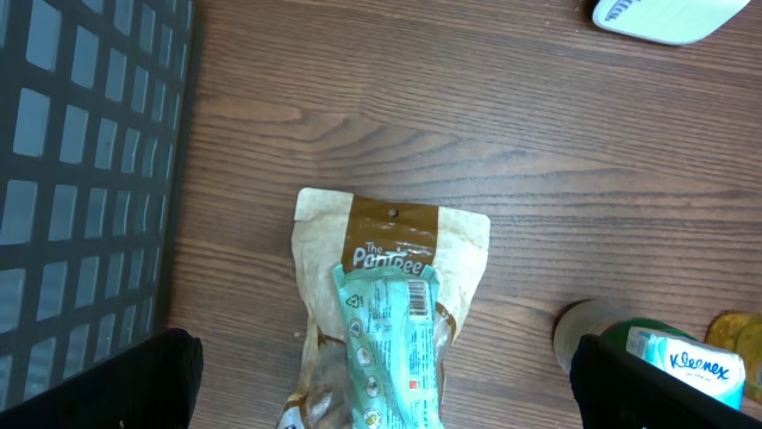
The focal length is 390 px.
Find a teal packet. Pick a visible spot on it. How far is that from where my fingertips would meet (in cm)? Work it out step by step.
Where the fingertips would meet: at (378, 352), depth ≈ 9.5 cm
Teal packet: at (387, 297), depth ≈ 26.5 cm
Forward = object depth - fingertip depth = 26.5 - 9.5 = 17.0 cm
Right of the fingertips ≈ 0.4 cm
Down from the fingertips ≈ 2.2 cm
Total distance = √(forward² + right² + down²) = √(17.0² + 0.4² + 2.2²) = 17.1 cm
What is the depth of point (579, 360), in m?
0.093
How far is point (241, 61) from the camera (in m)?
0.319
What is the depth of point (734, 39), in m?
0.312
